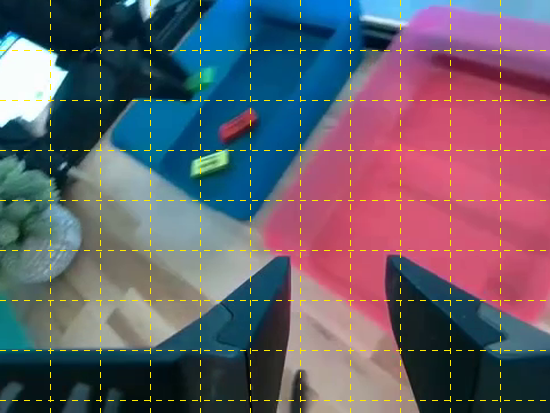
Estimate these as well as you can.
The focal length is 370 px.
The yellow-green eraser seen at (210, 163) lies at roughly 43 cm from the camera.
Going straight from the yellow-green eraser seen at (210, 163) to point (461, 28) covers 29 cm.
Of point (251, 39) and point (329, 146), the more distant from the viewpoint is point (251, 39).
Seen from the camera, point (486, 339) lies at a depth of 6 cm.
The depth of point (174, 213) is 43 cm.
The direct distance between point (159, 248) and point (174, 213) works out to 4 cm.
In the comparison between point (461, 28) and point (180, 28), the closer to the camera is point (461, 28).
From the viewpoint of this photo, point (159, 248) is 42 cm away.
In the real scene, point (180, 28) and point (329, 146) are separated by 39 cm, point to point.
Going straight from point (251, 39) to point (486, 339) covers 51 cm.
